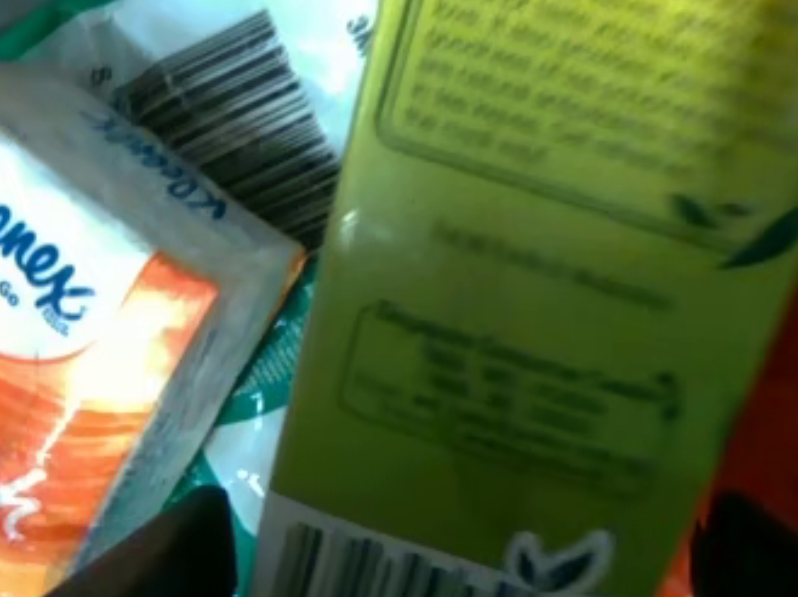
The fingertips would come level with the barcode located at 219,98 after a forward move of 1.7in.
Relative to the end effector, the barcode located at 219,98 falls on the left.
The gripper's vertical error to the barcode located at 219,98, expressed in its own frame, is 1.6in up.
